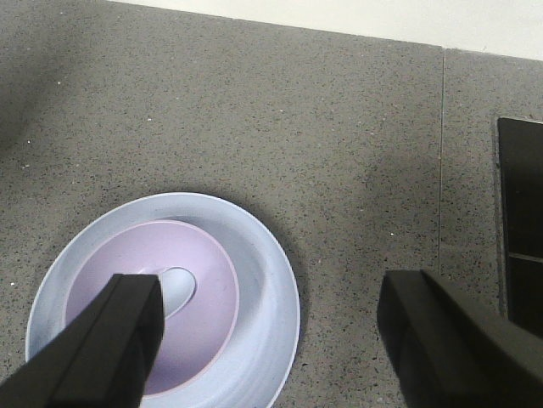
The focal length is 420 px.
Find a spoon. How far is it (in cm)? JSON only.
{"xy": [178, 282], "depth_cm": 38.0}
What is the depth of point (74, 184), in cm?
44.5
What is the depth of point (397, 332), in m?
0.100
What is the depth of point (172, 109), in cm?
49.3
